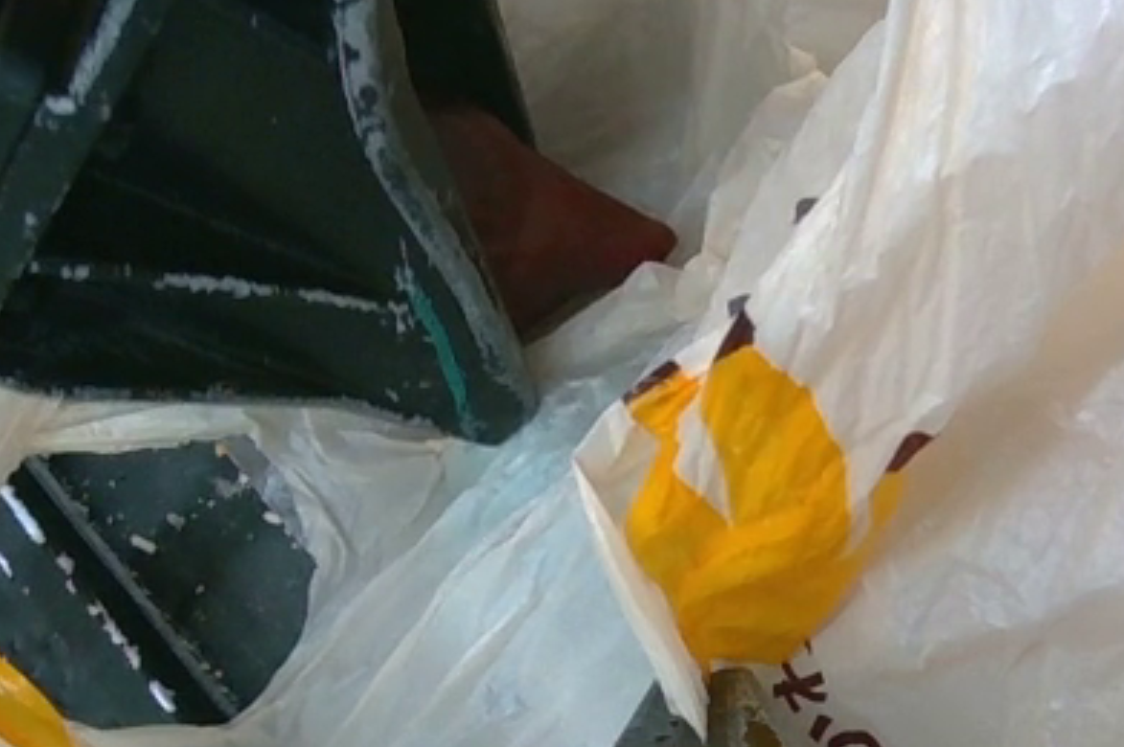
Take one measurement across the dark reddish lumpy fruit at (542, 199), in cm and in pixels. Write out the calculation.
Real span ≈ 3.2 cm
Edges: (487, 114), (601, 290)
Apparent span = √((601 − 487)² + (290 − 114)²) = 210 px
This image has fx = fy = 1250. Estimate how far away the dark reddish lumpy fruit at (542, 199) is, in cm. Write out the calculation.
Depth = focal length × real span / apparent span = 1250 × 3.2 / 210 = 19.0 cm
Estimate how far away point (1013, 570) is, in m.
0.137
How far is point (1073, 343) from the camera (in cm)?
13.7
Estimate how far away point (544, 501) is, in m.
0.194
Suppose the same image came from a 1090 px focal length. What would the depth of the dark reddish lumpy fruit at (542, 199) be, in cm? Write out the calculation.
Depth = focal length × real span / apparent span = 1090 × 3.2 / 210 = 16.6 cm
